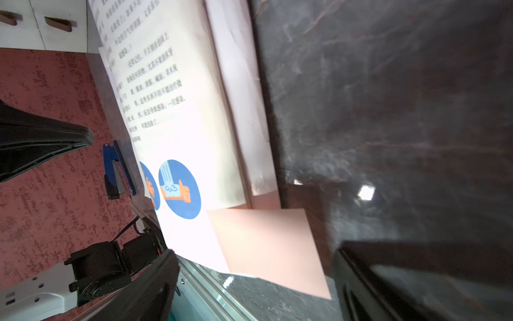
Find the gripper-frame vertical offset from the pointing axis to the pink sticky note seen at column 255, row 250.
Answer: down: 2.6 centimetres
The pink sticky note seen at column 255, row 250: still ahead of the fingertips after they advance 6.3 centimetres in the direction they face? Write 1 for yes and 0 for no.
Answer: 0
